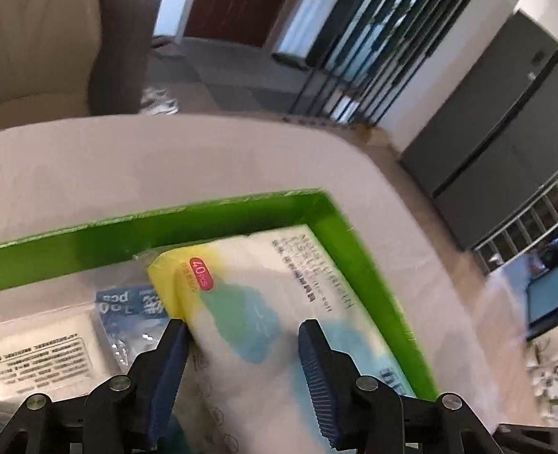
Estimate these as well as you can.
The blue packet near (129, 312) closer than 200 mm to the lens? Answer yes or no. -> yes
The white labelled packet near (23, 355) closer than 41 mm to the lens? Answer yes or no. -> no
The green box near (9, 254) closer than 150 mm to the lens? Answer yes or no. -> yes
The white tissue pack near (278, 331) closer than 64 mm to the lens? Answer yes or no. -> no
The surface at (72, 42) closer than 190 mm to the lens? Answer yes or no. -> no
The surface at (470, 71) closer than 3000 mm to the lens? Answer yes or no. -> yes
